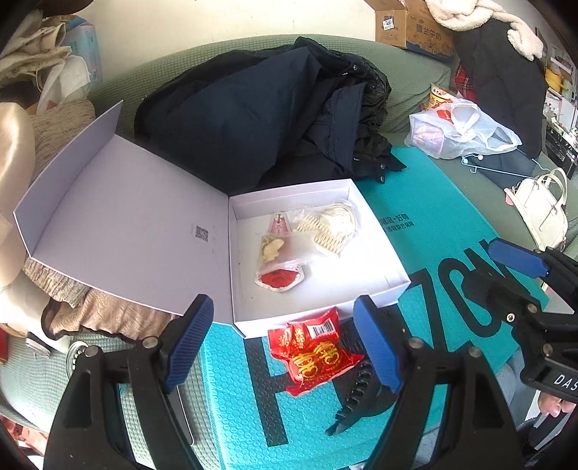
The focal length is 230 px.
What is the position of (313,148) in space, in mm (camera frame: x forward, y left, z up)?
(419, -49, 170)

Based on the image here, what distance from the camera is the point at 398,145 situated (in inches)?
25.34

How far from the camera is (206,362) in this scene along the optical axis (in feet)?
0.826

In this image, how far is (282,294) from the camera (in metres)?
0.318

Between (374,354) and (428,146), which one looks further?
(428,146)

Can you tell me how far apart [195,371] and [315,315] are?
0.183 m

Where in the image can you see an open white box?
(361, 202)

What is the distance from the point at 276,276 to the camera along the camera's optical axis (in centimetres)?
33.1

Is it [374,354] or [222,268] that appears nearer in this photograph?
[374,354]

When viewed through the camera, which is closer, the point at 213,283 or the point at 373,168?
the point at 213,283

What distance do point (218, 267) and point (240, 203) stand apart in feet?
0.513

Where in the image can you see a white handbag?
(544,210)

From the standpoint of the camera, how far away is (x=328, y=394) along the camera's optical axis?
0.224 m

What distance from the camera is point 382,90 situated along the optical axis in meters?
0.402

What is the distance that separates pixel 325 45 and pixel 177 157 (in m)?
0.532

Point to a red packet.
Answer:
(314,356)

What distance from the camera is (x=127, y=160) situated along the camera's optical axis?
23.6cm

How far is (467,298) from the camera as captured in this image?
28.8 centimetres

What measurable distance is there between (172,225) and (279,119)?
0.725 feet

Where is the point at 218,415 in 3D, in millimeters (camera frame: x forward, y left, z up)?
(202, 85, -223)
